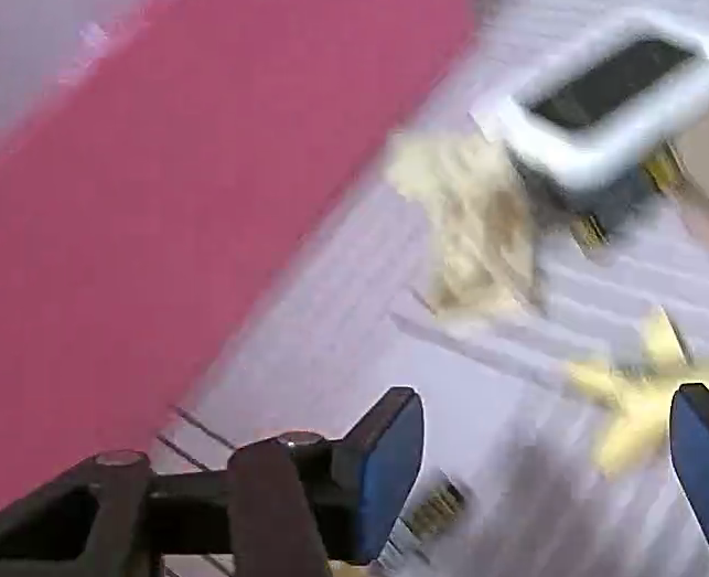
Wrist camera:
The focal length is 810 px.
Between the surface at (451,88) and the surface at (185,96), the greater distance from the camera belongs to the surface at (451,88).
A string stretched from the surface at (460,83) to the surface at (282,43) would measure 4 inches.
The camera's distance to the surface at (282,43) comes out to 11 inches.
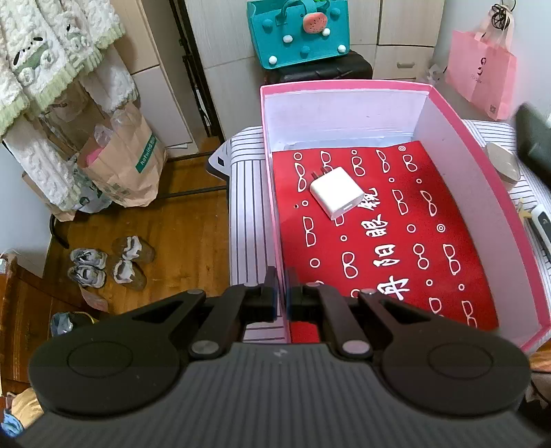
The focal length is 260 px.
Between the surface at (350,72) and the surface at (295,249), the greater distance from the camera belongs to the surface at (350,72).
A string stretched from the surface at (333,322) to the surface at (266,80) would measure 34 inches.
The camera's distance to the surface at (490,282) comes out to 7 inches.
